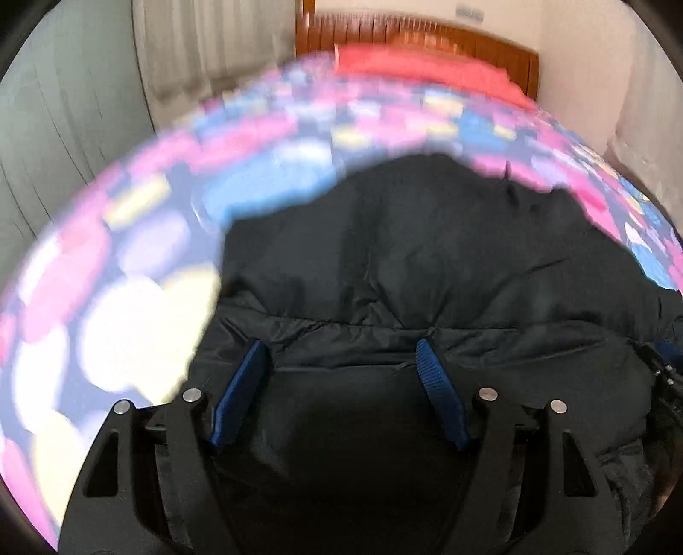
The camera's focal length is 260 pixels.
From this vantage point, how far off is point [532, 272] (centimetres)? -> Depth: 13.6 centimetres.
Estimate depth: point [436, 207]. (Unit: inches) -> Maybe 6.2 inches.
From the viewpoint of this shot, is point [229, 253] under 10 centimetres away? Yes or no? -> No
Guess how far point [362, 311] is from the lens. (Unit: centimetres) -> The camera is 13.9 centimetres from point [362, 311].
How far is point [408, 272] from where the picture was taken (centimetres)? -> That's 14.0 centimetres.
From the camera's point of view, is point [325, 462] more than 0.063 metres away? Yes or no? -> Yes
